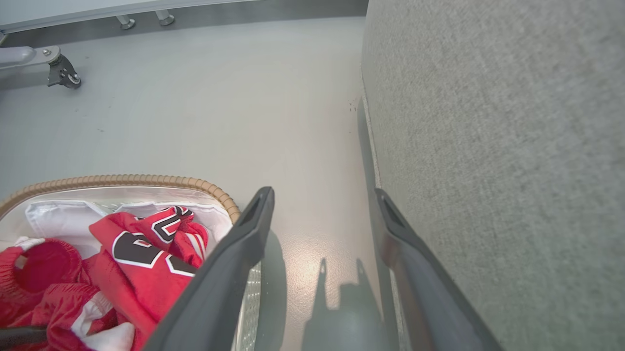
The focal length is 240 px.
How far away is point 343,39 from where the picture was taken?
21.24 inches

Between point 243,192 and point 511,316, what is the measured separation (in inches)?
14.47

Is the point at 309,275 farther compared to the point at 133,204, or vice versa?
the point at 309,275

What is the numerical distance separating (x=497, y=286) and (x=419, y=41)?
156mm

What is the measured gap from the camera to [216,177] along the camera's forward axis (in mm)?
417

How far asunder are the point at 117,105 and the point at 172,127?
15.4 centimetres

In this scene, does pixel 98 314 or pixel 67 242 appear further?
pixel 67 242

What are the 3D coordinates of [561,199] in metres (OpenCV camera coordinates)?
(0.087, 0.009, 0.080)

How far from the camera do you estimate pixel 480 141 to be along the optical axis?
0.11 m

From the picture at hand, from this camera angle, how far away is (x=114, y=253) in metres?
0.21

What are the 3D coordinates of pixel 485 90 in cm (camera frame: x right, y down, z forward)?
(8.2, -3.9, 11.1)

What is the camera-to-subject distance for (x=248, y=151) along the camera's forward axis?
43.5 centimetres

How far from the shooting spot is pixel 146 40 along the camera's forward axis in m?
0.58

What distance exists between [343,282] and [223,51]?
21.40 inches

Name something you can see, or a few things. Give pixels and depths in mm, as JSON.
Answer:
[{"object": "caster", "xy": [61, 73], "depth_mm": 486}]

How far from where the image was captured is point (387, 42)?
22.1cm

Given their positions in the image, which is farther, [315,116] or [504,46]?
[315,116]

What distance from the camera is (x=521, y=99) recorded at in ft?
0.31
